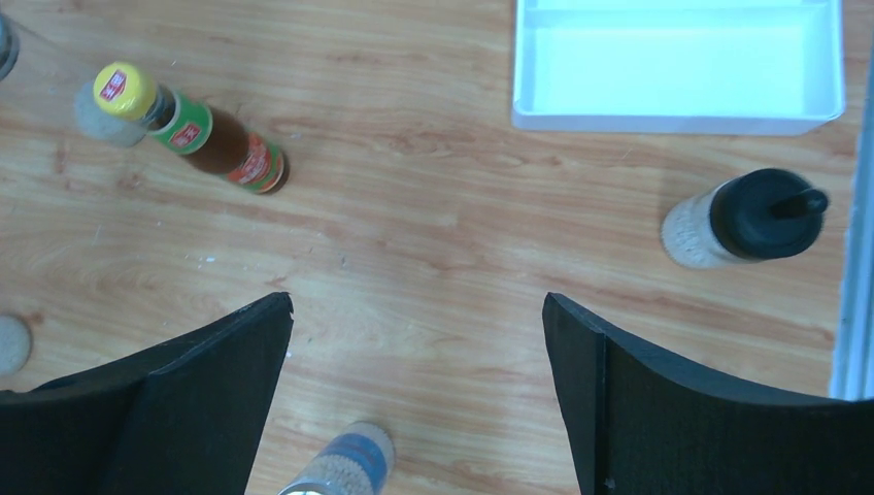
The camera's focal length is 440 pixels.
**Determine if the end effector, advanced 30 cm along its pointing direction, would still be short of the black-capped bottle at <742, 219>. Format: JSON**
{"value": false}

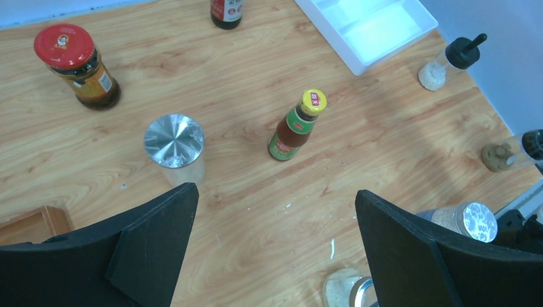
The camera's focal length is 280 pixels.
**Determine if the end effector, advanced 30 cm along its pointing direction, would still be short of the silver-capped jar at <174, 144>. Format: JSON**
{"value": false}

